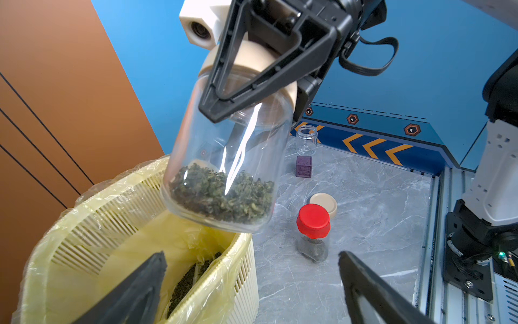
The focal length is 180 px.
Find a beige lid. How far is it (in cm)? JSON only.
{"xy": [254, 57], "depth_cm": 11.1}
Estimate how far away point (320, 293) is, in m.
0.402
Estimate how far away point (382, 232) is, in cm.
48.3
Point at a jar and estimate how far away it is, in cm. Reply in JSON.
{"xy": [313, 224], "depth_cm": 37.8}
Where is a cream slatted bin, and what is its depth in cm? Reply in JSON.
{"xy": [110, 213], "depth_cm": 30.2}
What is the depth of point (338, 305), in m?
0.382
